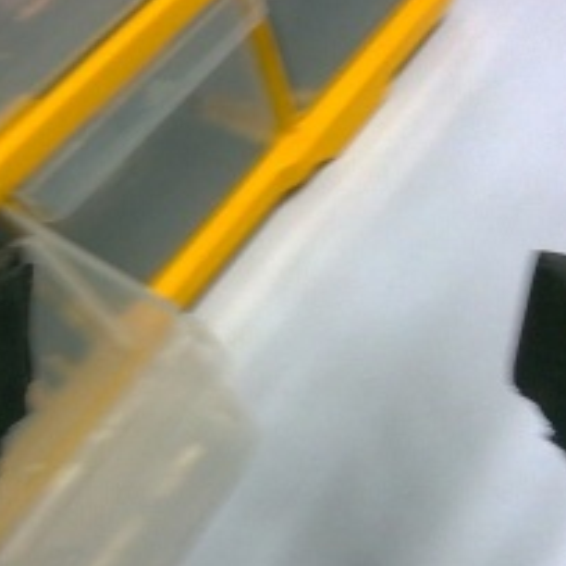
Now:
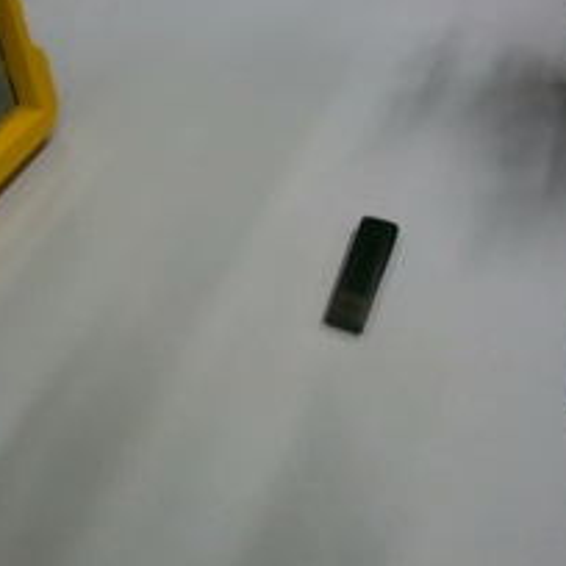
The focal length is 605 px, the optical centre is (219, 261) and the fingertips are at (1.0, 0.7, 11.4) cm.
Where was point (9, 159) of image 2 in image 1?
[415, 34]
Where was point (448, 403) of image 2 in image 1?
out of view
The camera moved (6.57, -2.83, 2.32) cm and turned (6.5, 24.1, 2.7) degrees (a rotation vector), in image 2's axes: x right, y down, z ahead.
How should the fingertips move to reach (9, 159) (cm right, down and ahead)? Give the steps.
Match in image 1: (415, 34)
Lens distortion: small
Without the rotation = (415, 34) rotated by (-6.5, -24.1, -2.7) degrees = (143, 115)
Disparity in x = 143 - 9 = 134 px
Pixels from centre = 143 - 219 = -76 px
Depth = (focal length * move right - pixels from centre * move ahead) / disparity = (605 * 6.57 - (-76) * 2.32) / 134 = (3974.85 - (-176.32)) / 134 = 4151.17 / 134 = 31.0 cm
Right of the camera = (x - centre x) * depth / focal length = (9 - 219) * 31.0 / 605 = -10.8 cm
Down from the camera = (y - centre y) * depth / focal length = (159 - 261) * 31.0 / 605 = -5.2 cm
Offset = (right, down, depth) - fingertips = (-10.8, -5.2, 31.0) - (1.0, 0.7, 11.4) = (-11.8, -5.9, 19.6) cm
Is that point where the fingertips would close? no
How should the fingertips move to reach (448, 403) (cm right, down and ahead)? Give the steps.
Match in image 1: out of view, so can't triangulate
Depth by eye ≈ 23.3 cm
Right of the camera = (x - centre x) * depth / focal length = (448 - 219) * 23.3 / 605 = 8.8 cm
Down from the camera = (y - centre y) * depth / focal length = (403 - 261) * 23.3 / 605 = 5.5 cm
Offset = (right, down, depth) - fingertips = (8.8, 5.5, 23.3) - (1.0, 0.7, 11.4) = (7.8, 4.8, 11.9) cm
Is that point where the fingertips would close? no
